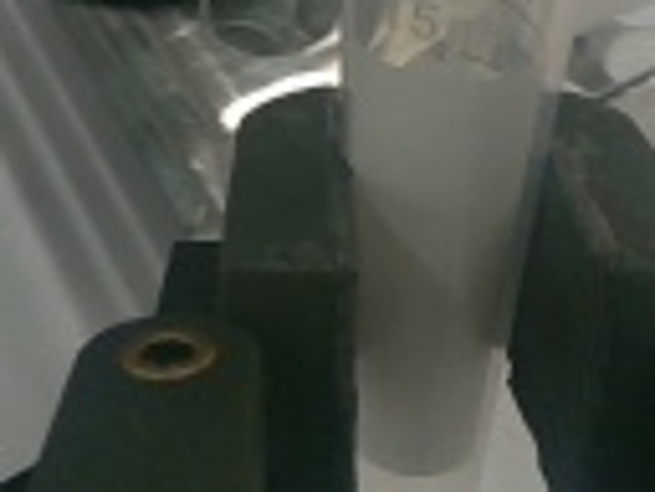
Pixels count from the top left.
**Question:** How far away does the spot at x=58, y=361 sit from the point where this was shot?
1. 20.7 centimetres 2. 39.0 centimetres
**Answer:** 1.

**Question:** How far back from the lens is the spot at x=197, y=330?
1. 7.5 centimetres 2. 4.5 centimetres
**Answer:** 1.

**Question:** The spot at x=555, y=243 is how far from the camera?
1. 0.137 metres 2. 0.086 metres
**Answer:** 2.

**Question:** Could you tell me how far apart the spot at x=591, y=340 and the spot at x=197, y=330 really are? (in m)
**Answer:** 0.028 metres.

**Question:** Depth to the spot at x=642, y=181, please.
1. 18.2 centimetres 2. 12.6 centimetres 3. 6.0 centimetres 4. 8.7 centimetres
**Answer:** 4.

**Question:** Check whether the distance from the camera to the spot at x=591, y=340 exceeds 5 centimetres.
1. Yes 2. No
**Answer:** 1.

